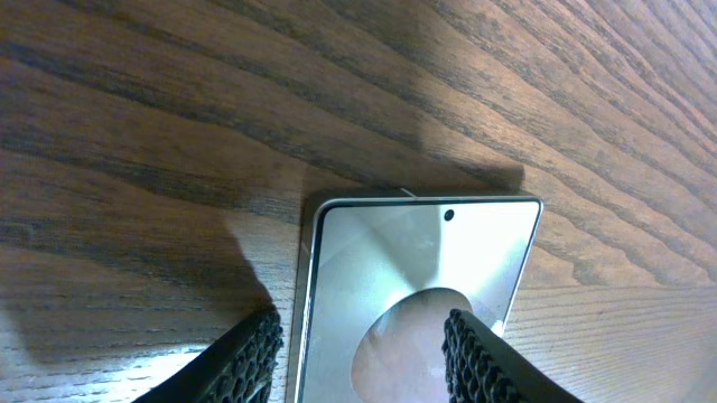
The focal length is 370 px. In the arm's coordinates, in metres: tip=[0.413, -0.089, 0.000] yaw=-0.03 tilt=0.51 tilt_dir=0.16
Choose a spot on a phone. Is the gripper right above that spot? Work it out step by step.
Phone: pixel (392, 246)
Going straight down, the gripper lands at: (348, 318)
Offset right in the image ~ 0.012 m
Offset up in the image ~ 0.019 m
Image right, in the arm's axes = (cos(yaw), sin(yaw)) = (cos(-0.03), sin(-0.03)) = (1.000, -0.030)
Image up, in the arm's axes = (-sin(yaw), cos(yaw)) = (0.030, 1.000)
Move = offset right * image right + offset up * image up = 0.012 * (1.000, -0.030) + 0.019 * (0.030, 1.000) = (0.013, 0.019) m
Goal = tip + move = (0.413, -0.089) + (0.013, 0.019) = (0.426, -0.070) m
Distance to move = sqrt(0.013**2 + 0.019**2) = 0.023 m
Lined up (within 0.02 m)? 0.023 >= 0.02, so no
